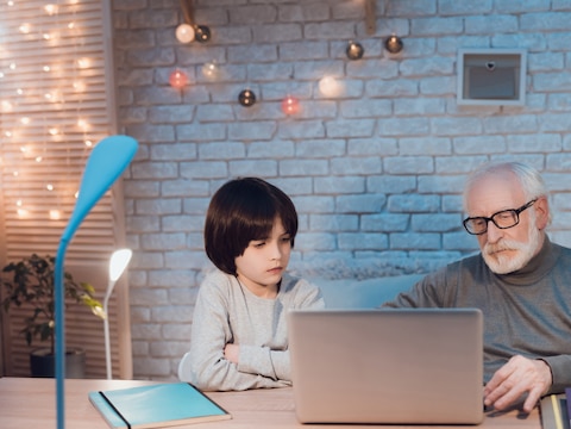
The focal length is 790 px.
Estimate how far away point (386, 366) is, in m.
1.350
